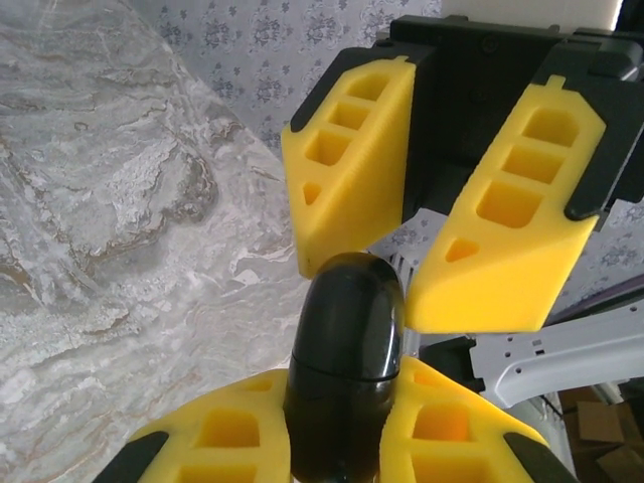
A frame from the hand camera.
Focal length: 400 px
Find the distance between the charging case near (342, 372) and the camera. about 67 mm
Find the distance between the spot at (361, 138) and the camera. about 96 mm
Find the distance between the spot at (136, 449) and the camera. about 60 mm
Find the distance between the spot at (86, 351) and the camera. about 308 mm
Find the distance between the spot at (397, 83) and the camera. about 103 mm
Find the distance between the spot at (447, 254) and the camera. about 73 mm
